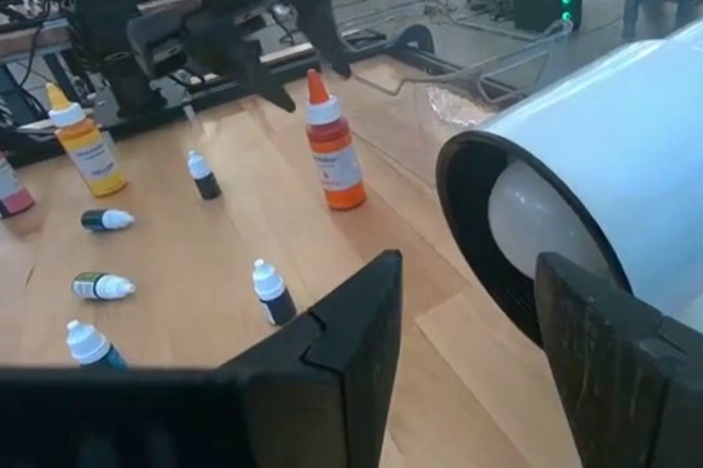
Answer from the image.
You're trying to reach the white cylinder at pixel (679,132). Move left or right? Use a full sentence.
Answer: Horizontally, the white cylinder at pixel (679,132) is offset from the gripper to the right.
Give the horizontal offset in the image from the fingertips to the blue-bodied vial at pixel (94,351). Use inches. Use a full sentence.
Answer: The side offset from the fingertips to the blue-bodied vial at pixel (94,351) works out to 7.9 inches left.
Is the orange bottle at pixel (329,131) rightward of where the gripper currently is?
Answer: No.
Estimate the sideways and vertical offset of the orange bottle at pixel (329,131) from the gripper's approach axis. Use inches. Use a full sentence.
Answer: The in-plane displacement from the gripper axis to the orange bottle at pixel (329,131) amounts to 3.4 inches left and 1.1 inches down.
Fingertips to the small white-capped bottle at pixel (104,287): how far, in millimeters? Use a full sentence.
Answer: The small white-capped bottle at pixel (104,287) is located 345 millimeters from the end effector's fingertips.
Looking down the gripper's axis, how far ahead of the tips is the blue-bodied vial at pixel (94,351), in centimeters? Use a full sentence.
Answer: Moving straight along its axis, the tool tip reaches the level of the blue-bodied vial at pixel (94,351) after 13.0 centimeters.
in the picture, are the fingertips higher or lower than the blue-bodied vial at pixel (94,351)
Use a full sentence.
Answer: The fingertips are higher in the picture.
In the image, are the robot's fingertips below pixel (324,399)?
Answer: No.
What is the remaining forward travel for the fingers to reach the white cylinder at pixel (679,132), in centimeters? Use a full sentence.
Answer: Along the tool axis, the white cylinder at pixel (679,132) sits beyond the tool tip by 6.0 centimeters.
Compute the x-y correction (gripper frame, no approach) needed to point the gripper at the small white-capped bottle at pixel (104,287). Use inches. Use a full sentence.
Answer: The alignment correction needed for the small white-capped bottle at pixel (104,287) in the tool frame is 9.6 inches left and 5.0 inches down.
